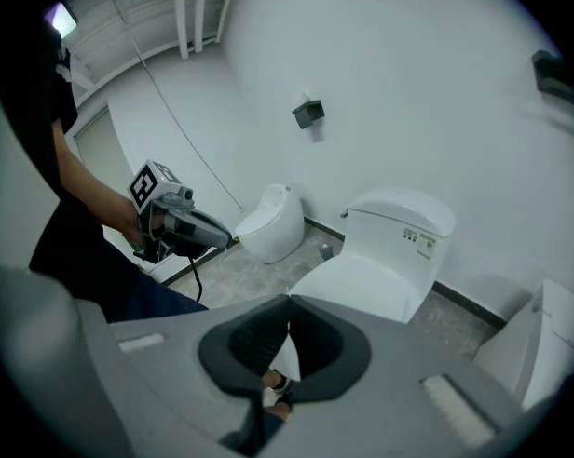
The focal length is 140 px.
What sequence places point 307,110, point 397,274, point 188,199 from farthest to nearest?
1. point 307,110
2. point 397,274
3. point 188,199

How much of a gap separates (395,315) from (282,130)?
1.464m

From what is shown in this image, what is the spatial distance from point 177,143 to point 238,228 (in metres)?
1.285

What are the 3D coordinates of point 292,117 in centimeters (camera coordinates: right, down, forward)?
(3.6, -87.8, 93.1)

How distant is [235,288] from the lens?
1.243 m

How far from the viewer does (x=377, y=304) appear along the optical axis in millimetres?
357

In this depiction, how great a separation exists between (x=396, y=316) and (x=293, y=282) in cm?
85.3

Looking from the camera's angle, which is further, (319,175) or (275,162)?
(275,162)

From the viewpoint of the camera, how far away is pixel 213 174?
5.072 ft

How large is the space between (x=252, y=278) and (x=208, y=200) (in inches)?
43.76

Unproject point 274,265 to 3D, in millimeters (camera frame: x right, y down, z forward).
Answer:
(-121, 354, 1330)

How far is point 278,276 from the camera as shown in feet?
3.937

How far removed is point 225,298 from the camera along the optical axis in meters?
1.173

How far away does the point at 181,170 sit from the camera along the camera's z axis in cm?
136.9

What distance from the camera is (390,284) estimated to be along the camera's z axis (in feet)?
1.275

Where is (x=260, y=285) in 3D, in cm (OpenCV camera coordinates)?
(-23.4, 49.5, 118.3)

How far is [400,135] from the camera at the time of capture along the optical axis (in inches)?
17.16

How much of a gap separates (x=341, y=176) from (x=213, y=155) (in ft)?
4.831

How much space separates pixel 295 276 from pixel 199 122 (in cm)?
197.0

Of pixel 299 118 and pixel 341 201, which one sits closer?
pixel 299 118

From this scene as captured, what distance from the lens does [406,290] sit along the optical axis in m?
0.362

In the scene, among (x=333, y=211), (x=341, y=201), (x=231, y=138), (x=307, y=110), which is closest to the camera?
(x=307, y=110)

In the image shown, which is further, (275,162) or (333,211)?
(275,162)
